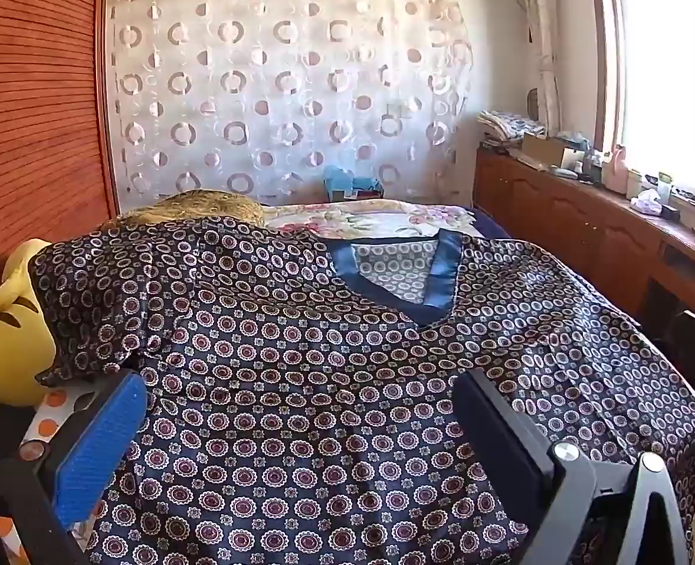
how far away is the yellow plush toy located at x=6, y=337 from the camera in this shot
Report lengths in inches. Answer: about 14.5 inches
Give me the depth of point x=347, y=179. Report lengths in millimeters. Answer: about 2045 millimeters
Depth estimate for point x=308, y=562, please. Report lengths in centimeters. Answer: about 14.8 centimeters
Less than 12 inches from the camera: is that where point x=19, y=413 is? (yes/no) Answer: no
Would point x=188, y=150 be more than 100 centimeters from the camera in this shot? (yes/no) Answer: yes
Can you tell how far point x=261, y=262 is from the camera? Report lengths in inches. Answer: about 14.1 inches
